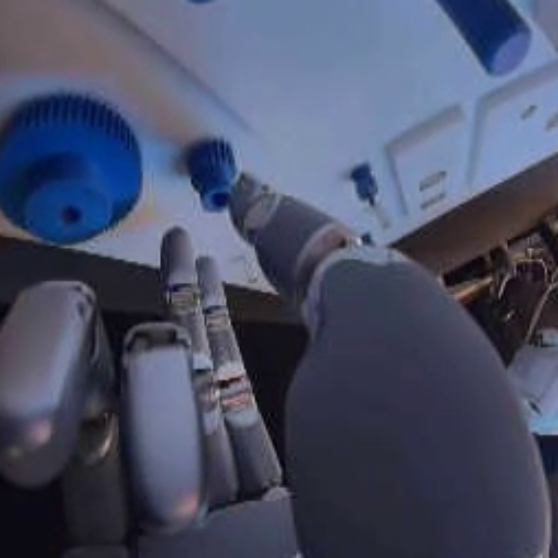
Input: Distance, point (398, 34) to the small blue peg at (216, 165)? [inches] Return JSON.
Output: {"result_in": 3.4}
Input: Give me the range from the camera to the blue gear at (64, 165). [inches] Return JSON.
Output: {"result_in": 3.4}
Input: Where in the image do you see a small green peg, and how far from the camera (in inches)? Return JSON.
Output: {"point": null, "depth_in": null}
